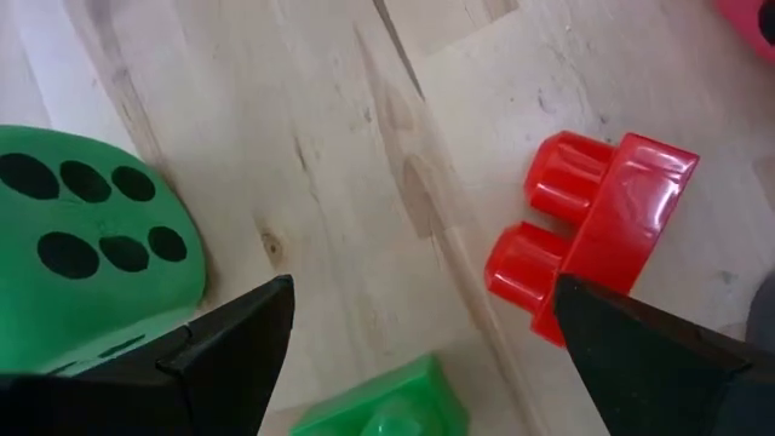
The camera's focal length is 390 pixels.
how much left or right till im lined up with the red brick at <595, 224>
46 mm right

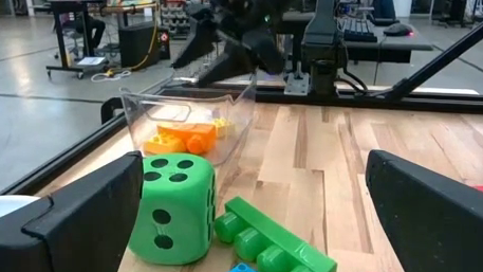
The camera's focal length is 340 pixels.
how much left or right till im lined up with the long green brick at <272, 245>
29 mm right

